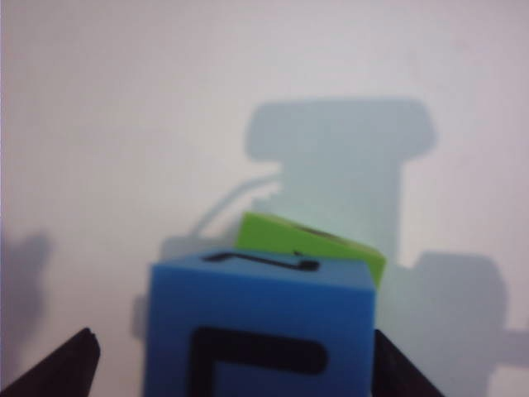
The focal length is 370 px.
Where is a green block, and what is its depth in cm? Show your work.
Position in the image: (314, 243)
Edge pixels: (240, 227), (383, 266)
Span in the image = sqrt((383 - 240)**2 + (266 - 227)**2) = 148 px
True span ~ 5.2 cm
Depth = focal length * true span / span in the image = 370 * 5.2 / 148 = 13.0 cm
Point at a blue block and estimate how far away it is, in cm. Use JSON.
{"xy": [257, 332], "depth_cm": 8.2}
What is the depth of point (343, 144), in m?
0.174
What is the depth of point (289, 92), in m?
0.180
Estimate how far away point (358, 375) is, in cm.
7.9
